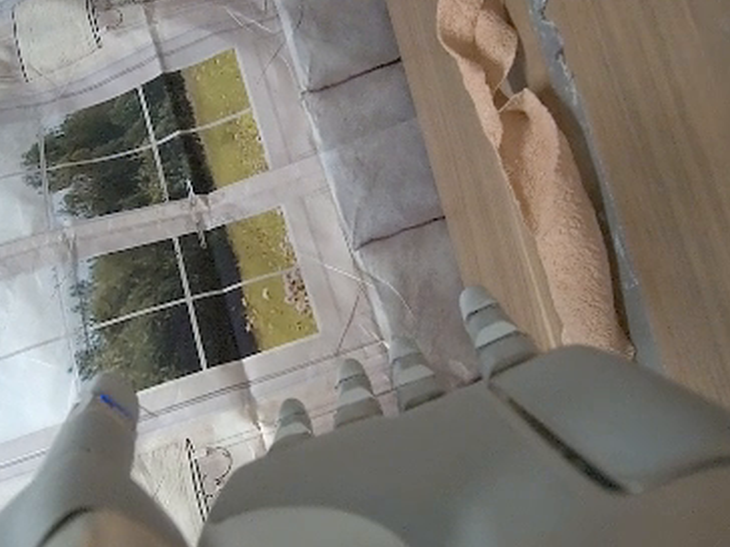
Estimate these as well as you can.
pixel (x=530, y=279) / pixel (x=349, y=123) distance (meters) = 0.285
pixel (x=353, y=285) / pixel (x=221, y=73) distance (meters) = 0.292
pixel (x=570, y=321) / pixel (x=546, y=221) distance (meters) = 0.054
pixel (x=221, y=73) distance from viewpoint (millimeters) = 543
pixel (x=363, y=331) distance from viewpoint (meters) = 0.486
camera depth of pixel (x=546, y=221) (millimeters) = 259
